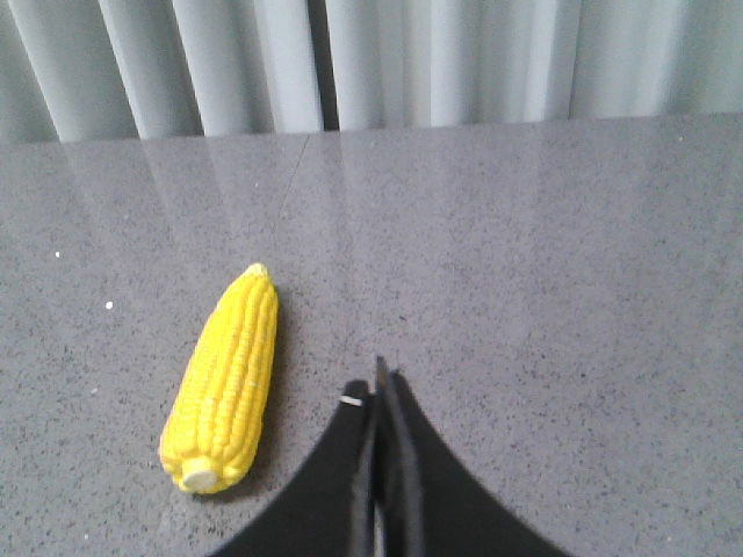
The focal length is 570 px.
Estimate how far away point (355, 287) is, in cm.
45.5
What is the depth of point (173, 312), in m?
0.44
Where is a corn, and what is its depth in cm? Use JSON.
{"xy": [210, 435], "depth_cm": 29.0}
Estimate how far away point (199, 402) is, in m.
0.30
